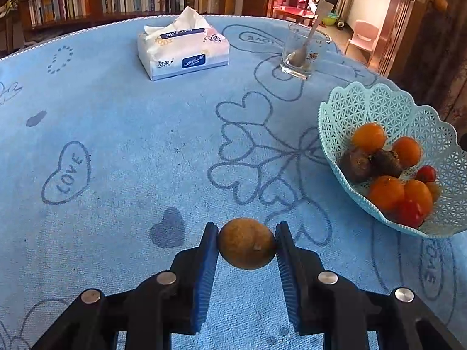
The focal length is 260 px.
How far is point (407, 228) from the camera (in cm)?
16.4
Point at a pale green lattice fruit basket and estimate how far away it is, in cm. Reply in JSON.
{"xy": [353, 105], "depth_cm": 29.7}
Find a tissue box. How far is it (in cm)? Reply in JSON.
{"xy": [183, 47], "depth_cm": 32.6}
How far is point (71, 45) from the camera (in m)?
0.359
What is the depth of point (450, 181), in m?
0.240
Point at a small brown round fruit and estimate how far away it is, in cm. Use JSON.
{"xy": [248, 245], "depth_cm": 10.9}
